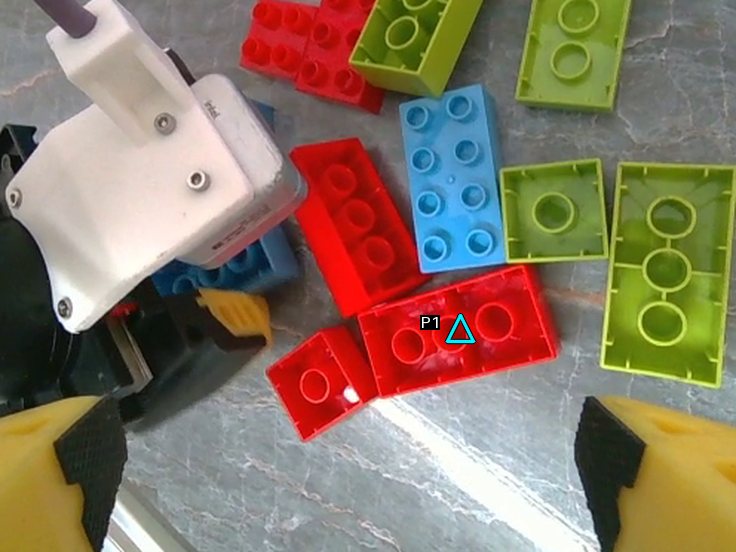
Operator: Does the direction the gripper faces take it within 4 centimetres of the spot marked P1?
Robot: No.
